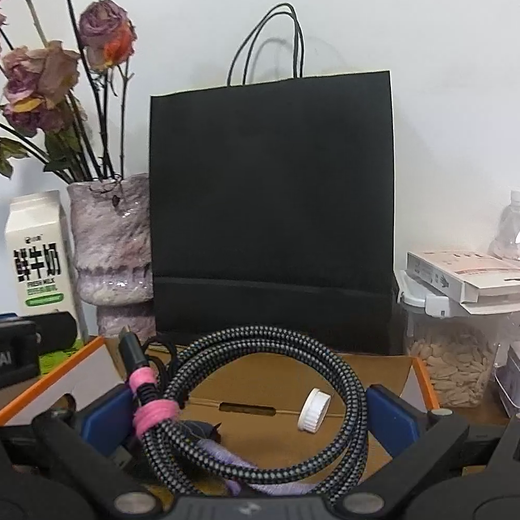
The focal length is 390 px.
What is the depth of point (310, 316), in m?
0.372
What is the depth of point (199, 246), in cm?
39.3
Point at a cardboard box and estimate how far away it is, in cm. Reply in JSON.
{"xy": [483, 282], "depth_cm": 27.7}
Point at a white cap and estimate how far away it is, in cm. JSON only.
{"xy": [315, 409], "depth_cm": 32.8}
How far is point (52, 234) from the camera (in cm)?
40.6
